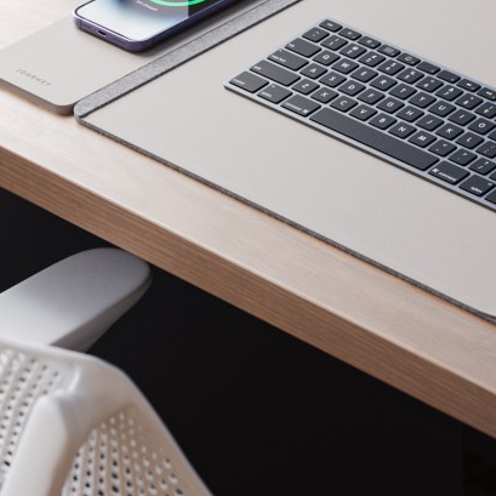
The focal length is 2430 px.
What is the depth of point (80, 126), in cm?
155.3
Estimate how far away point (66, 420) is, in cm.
113.3
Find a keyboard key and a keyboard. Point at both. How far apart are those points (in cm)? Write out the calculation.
Keyboard key: at (374, 138), depth ≈ 153.1 cm
Keyboard: at (479, 142), depth ≈ 152.6 cm
Difference across the image ≈ 6.7 cm
Depth difference = 153.1 - 152.6 = 0.5 cm
Total distance = sqrt(difference across the image^2 + depth difference^2) = sqrt(6.7^2 + 0.5^2) = 6.7 cm
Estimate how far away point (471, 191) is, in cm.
148.9
